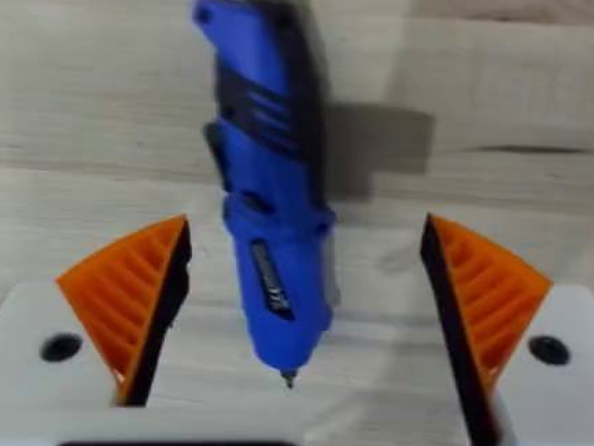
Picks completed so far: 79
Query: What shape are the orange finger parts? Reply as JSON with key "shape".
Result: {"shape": "triangular"}
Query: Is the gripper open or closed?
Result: The gripper is open.
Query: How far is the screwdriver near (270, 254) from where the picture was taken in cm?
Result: 25.2
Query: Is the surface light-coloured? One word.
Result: Yes
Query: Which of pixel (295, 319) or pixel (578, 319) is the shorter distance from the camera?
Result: pixel (578, 319)
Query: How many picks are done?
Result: 79 picks
